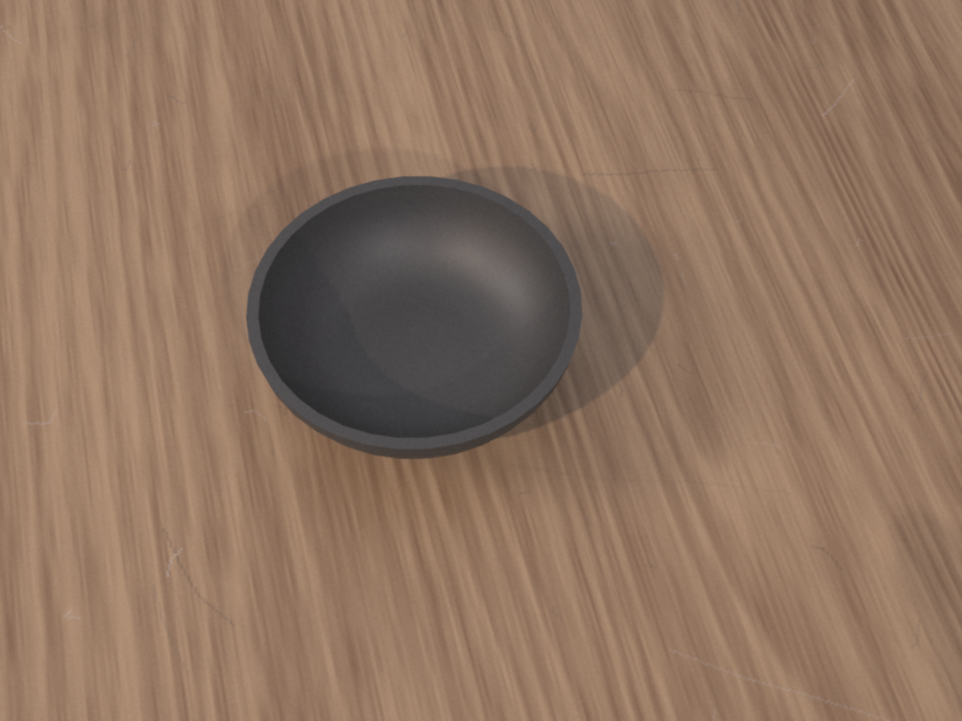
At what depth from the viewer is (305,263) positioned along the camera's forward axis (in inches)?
15.20

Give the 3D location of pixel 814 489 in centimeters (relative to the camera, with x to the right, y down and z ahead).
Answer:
(8.2, 3.2, 36.8)

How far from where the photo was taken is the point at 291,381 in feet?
1.21

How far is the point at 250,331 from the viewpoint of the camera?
36.2 centimetres

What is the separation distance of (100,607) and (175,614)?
0.058 feet

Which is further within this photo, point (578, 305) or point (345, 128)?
point (345, 128)

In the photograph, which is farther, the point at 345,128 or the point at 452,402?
the point at 345,128

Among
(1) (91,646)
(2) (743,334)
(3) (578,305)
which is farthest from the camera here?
(2) (743,334)

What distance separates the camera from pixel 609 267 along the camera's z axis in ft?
1.33

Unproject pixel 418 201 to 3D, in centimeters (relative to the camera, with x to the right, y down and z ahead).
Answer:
(-1.7, -4.2, 39.2)

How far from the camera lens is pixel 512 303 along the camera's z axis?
0.39 m

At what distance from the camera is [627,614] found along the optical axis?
34.9cm

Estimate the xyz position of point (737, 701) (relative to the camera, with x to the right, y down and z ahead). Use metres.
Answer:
(0.058, 0.077, 0.337)

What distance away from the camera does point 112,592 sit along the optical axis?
351mm

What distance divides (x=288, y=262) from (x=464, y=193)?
0.05 meters

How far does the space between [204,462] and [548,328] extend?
0.09m

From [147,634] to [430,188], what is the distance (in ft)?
0.44

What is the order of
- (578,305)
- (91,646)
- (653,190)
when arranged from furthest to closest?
(653,190) > (578,305) > (91,646)

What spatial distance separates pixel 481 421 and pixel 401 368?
28 millimetres

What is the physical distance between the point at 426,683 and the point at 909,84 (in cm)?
23.4

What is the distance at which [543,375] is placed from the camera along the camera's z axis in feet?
1.21

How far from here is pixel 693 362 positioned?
1.273 ft

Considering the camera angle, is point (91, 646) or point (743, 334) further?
point (743, 334)
